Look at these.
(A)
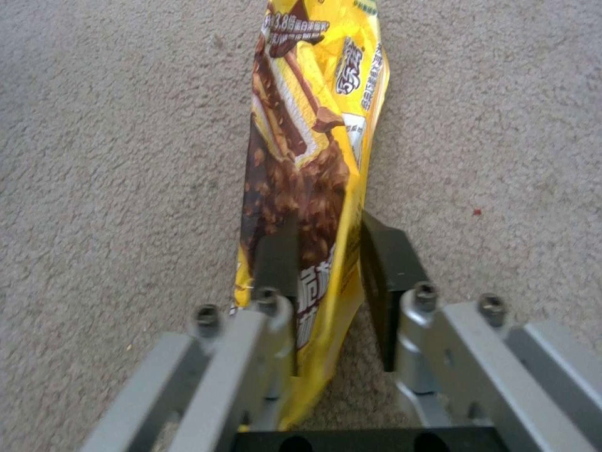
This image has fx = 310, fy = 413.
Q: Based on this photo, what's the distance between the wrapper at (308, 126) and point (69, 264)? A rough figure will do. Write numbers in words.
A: One hundred thirty-five millimetres.
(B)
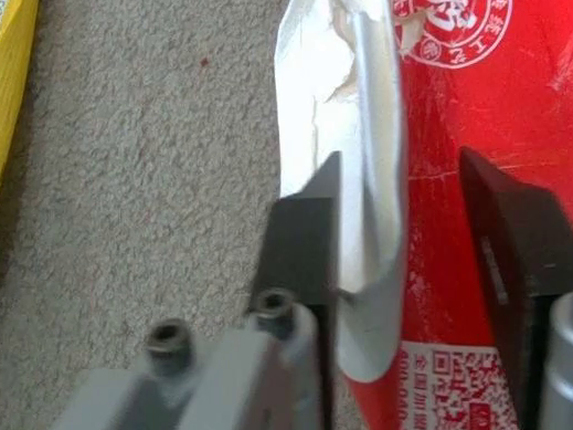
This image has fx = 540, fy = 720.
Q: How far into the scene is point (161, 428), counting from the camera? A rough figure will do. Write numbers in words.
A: Seventy-eight millimetres.
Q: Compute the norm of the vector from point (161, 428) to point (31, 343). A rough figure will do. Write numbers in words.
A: One hundred thirty-five millimetres.
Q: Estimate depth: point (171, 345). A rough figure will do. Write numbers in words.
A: Eighty-one millimetres.
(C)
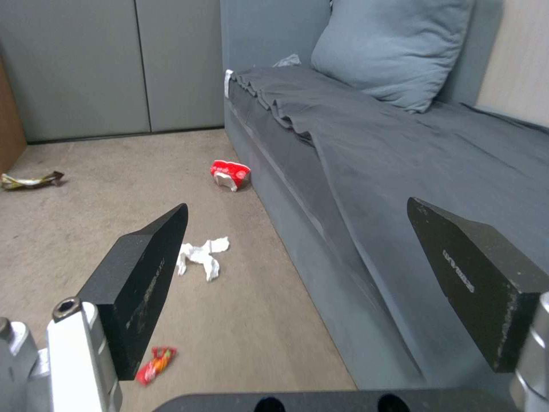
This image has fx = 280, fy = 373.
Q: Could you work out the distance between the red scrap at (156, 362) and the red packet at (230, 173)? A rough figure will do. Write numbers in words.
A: Five hundred eighty-nine millimetres.
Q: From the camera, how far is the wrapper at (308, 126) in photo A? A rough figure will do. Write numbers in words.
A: One hundred forty millimetres.
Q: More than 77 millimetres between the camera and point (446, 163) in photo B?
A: Yep.
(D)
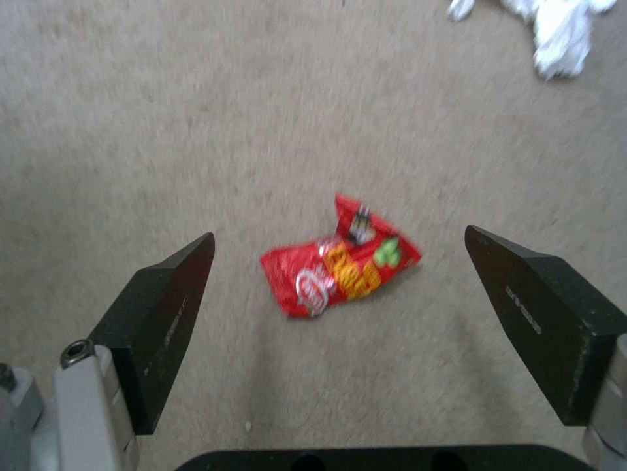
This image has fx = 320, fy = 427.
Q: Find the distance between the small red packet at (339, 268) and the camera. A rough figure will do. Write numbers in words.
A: One hundred sixty-one millimetres.
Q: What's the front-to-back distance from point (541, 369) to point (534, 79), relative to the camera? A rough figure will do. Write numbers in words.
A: One hundred sixty-three millimetres.
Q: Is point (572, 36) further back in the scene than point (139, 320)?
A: Yep.
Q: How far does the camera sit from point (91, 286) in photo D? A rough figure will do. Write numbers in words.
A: One hundred sixty-nine millimetres.
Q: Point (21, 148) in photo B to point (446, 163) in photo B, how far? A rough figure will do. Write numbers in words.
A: One hundred sixty-six millimetres.
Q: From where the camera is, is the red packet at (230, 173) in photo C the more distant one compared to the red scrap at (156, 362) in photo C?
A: Yep.
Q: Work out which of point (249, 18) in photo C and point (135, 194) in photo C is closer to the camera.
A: Point (135, 194) in photo C.
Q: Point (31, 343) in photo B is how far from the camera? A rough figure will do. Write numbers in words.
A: One hundred ninety-five millimetres.
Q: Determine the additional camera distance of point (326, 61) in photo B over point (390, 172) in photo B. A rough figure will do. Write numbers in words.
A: Twenty-five millimetres.
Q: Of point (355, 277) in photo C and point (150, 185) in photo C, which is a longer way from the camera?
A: Point (150, 185) in photo C.
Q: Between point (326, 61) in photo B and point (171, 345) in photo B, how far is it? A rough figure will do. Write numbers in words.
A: Eighty-two millimetres.
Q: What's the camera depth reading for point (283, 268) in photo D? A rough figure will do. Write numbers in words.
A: One hundred sixty-four millimetres.
